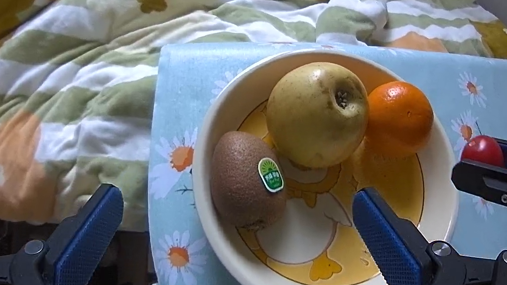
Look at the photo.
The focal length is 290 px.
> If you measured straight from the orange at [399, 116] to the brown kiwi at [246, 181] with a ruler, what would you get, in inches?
4.5
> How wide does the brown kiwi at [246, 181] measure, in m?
0.043
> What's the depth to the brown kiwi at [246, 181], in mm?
153
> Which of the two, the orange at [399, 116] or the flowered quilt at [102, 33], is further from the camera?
flowered quilt
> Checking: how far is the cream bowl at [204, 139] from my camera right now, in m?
0.177
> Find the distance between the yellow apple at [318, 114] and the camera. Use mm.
160
